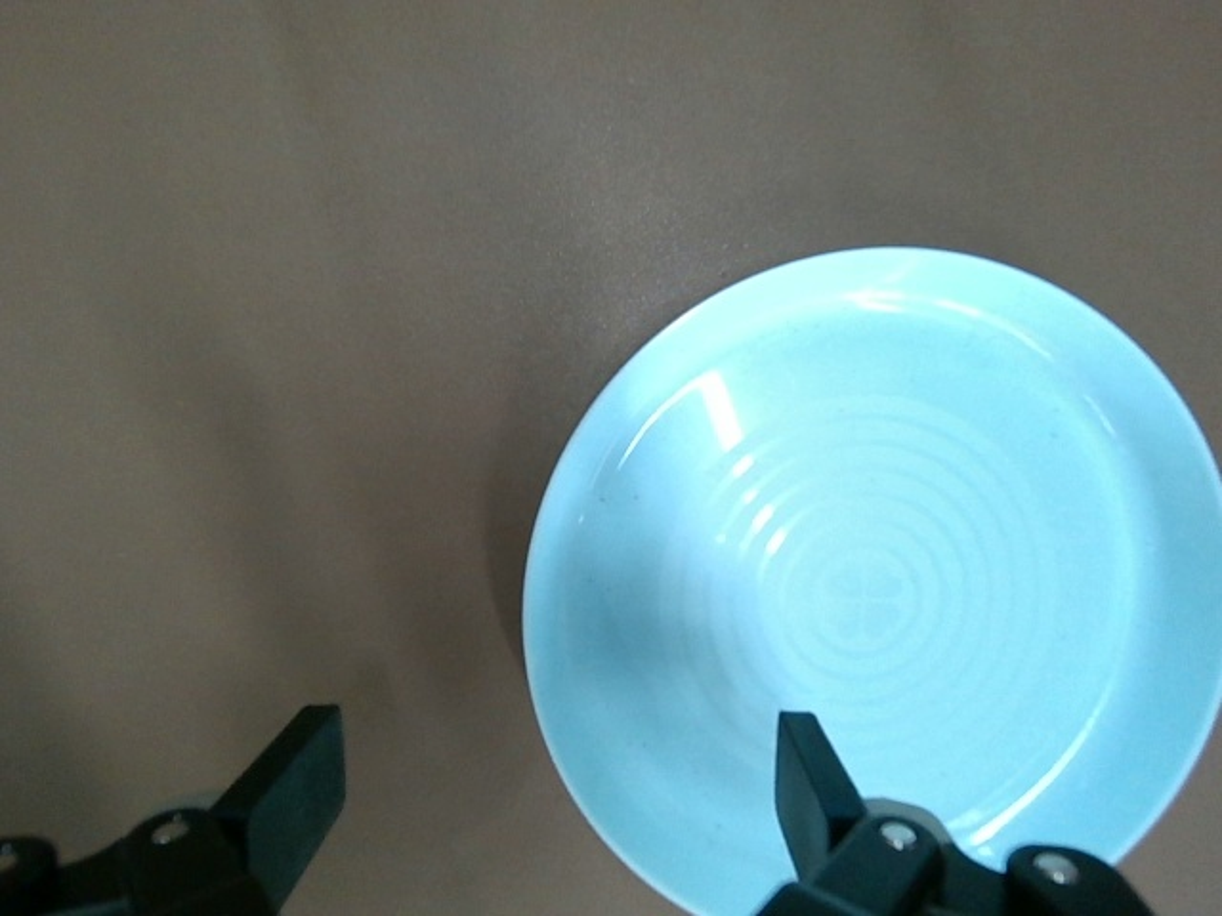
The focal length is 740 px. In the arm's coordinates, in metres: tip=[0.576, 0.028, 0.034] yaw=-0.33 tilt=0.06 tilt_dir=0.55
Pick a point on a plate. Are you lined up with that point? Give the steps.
Plate: at (892, 497)
Going straight down, the gripper lands at: (568, 679)
Gap right in the picture ~ 0.088 m
Gap up in the picture ~ 0.047 m
Picture right, in the arm's axes = (cos(yaw), sin(yaw)) = (cos(-0.33), sin(-0.33)) = (0.946, -0.324)
Picture up, in the arm's axes = (-sin(yaw), cos(yaw)) = (0.324, 0.946)
Move = gap right * picture right + gap up * picture up = 0.088 * (0.946, -0.324) + 0.047 * (0.324, 0.946) = (0.098, 0.016) m
Goal = tip + move = (0.576, 0.028) + (0.098, 0.016) = (0.674, 0.044) m
Distance to move = sqrt(0.098**2 + 0.016**2) = 0.099 m
Lined up (within 0.02 m)? 0.099 >= 0.02, so no
